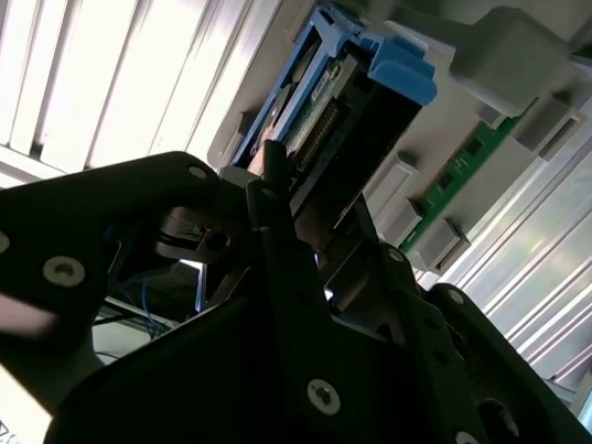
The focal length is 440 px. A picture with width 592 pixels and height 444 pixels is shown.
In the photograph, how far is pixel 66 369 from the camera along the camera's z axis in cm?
6.6

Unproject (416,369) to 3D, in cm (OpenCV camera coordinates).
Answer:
(2.2, 2.7, 8.2)

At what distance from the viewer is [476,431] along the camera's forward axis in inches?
2.90

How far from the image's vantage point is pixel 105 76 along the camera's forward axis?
0.285 metres

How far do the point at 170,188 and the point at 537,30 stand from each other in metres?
0.131

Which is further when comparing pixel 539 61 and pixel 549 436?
pixel 539 61

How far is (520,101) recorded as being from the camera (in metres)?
0.156

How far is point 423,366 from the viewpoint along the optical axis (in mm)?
82

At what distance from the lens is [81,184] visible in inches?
3.43

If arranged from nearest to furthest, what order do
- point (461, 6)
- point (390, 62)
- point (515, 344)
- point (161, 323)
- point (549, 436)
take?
point (549, 436) → point (390, 62) → point (461, 6) → point (515, 344) → point (161, 323)

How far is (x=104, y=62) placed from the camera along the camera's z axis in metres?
0.280

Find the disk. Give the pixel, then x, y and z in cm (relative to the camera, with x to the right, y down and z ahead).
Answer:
[346, 100], at (1.4, -3.4, 12.2)

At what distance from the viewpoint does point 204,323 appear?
0.077 metres

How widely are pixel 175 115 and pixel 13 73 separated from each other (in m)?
0.111

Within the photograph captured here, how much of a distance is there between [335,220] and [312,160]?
21 mm

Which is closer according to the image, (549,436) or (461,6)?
(549,436)

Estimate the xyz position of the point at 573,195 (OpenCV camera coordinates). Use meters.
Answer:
(0.211, -0.020, 0.341)

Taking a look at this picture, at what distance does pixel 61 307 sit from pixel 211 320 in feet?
0.082
